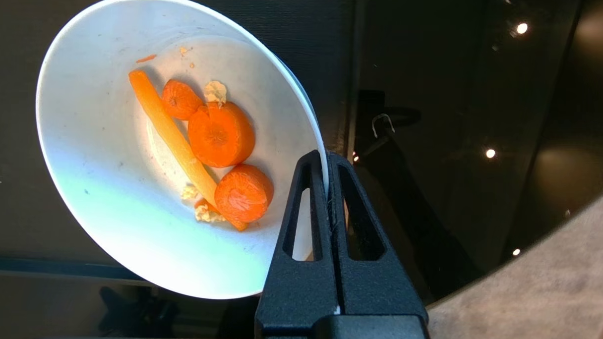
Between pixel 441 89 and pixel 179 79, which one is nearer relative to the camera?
pixel 179 79

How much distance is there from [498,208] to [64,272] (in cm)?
32.1

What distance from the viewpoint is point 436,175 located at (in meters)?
0.203

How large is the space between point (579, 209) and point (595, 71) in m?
0.084

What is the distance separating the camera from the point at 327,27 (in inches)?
6.98

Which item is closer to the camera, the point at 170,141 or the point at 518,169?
the point at 170,141

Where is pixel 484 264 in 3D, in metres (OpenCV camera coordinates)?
(0.126, 0.066, 0.219)

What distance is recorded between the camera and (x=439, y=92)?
0.614ft

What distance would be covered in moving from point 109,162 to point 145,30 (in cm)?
6.5

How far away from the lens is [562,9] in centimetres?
16.4

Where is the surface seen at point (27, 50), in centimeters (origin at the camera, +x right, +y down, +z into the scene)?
(-16.9, -7.4, 19.5)

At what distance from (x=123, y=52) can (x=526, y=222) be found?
0.248 metres

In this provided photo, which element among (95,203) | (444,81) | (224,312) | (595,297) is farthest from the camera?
(595,297)

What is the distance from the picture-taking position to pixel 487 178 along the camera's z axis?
20.0 cm

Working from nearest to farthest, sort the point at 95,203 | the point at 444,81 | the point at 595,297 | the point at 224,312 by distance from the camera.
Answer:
the point at 95,203 < the point at 444,81 < the point at 224,312 < the point at 595,297

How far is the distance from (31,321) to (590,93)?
459 mm

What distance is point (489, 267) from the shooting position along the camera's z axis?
0.220 m

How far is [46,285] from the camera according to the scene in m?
0.267

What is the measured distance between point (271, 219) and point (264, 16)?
0.370 ft

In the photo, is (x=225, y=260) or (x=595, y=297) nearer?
(x=225, y=260)

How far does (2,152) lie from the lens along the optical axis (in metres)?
0.223

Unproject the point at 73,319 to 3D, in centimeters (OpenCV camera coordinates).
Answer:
(-20.5, 13.5, 27.9)

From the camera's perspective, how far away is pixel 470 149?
7.71 inches
